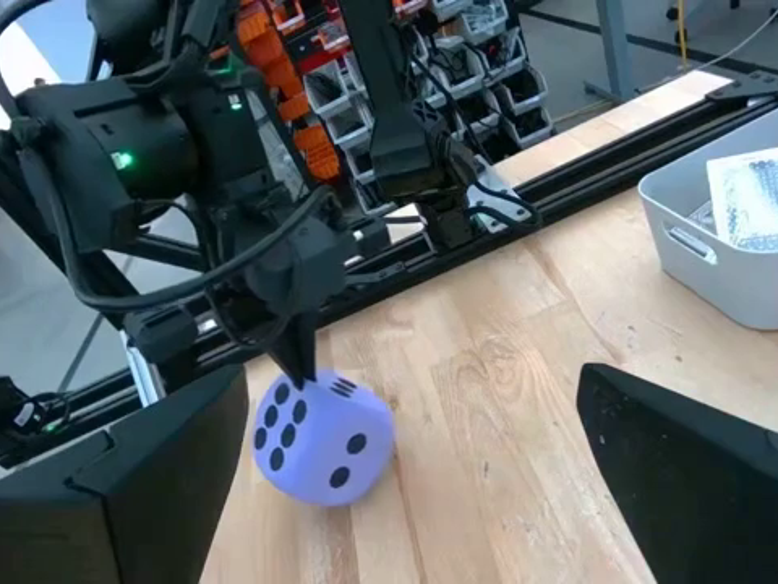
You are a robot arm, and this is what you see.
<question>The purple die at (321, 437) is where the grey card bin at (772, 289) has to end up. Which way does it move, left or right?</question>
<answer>left</answer>
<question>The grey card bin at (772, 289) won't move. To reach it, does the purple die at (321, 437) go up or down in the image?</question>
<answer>up</answer>
